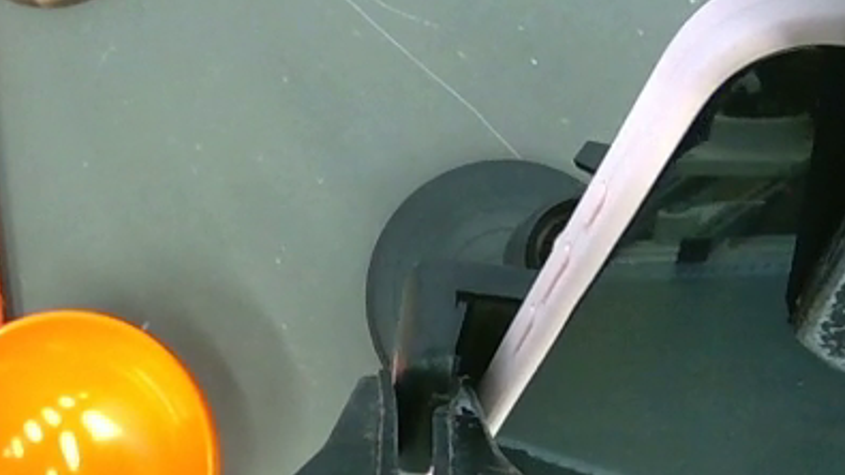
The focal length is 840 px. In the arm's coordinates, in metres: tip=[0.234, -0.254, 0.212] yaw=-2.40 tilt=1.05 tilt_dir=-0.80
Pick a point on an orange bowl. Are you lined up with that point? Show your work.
Orange bowl: at (69, 426)
Going straight down, the gripper lands at: (447, 418)
Gap right in the image ≈ -0.146 m
Gap up in the image ≈ -0.004 m
Image right, in the arm's axes = (cos(yaw), sin(yaw)) = (cos(-2.40), sin(-2.40)) = (-0.737, -0.675)
Image up, in the arm's axes = (-sin(yaw), cos(yaw)) = (0.675, -0.737)
Move = gap right × image right + gap up × image up = -0.146 × (-0.737, -0.675) + (-0.004) × (0.675, -0.737) = (0.105, 0.101) m
Target = tip + move = (0.234, -0.254) + (0.105, 0.101) = (0.339, -0.153) m
Distance to move = √(0.105² + 0.101²) = 0.146 m
Lined up (within 0.02 m)? 0.146 ≥ 0.02, so no
